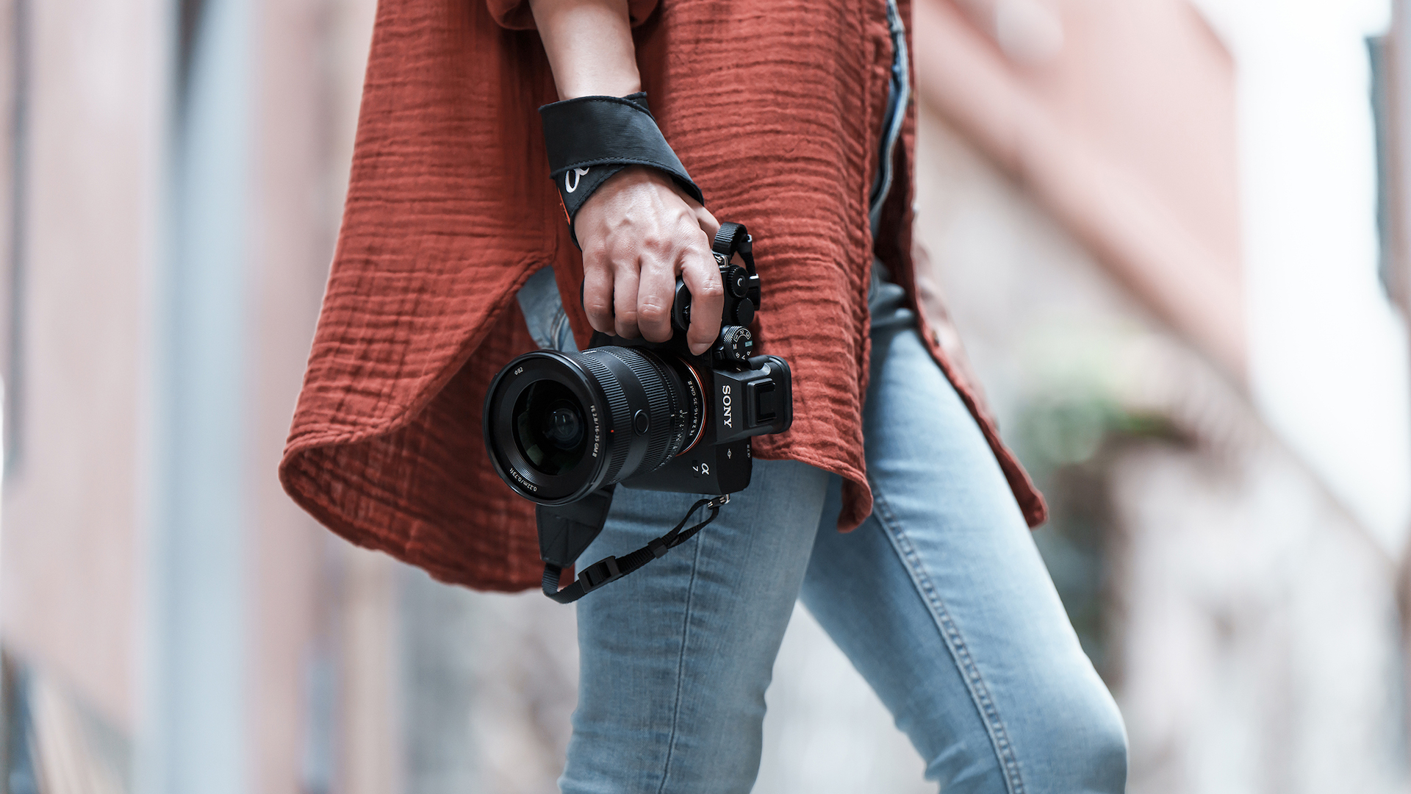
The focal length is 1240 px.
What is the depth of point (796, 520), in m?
0.637
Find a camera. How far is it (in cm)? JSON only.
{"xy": [644, 404], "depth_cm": 56.6}
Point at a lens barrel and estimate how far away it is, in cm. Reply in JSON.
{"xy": [589, 420], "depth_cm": 55.1}
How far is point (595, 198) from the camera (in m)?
0.600
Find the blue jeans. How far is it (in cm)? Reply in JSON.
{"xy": [874, 602], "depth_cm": 72.0}
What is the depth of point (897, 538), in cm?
71.5
